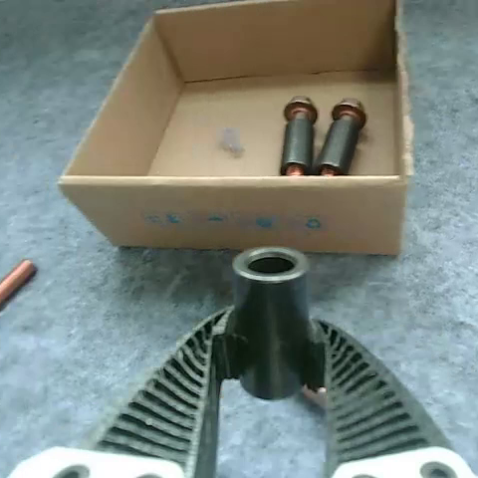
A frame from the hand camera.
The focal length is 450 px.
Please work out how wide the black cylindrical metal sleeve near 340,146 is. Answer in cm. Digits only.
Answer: 1.6
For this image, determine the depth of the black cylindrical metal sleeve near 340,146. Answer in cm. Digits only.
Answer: 23.6
